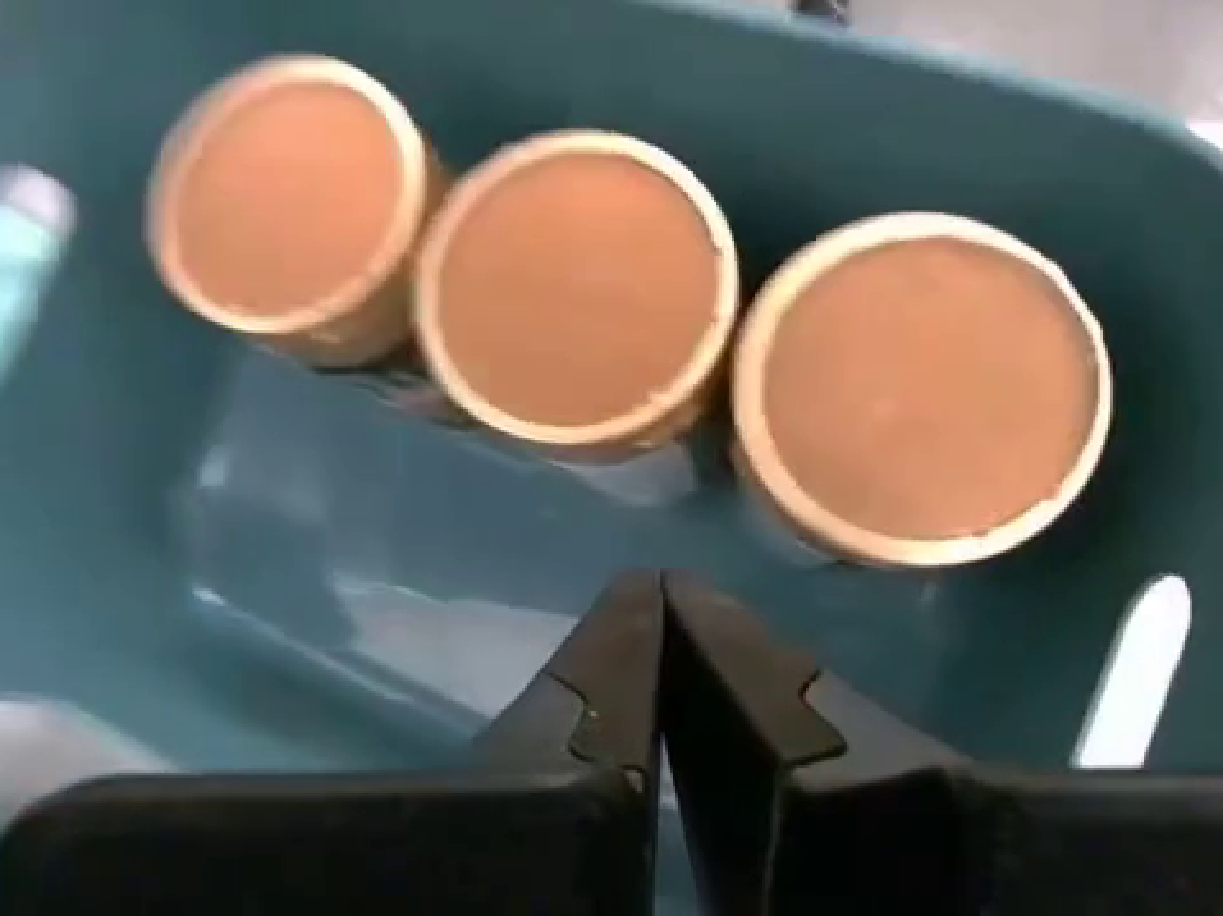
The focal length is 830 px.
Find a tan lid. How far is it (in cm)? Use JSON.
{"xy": [919, 362], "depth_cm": 13.6}
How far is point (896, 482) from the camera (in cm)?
13.4
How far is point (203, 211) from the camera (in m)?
0.17
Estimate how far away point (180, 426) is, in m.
0.27
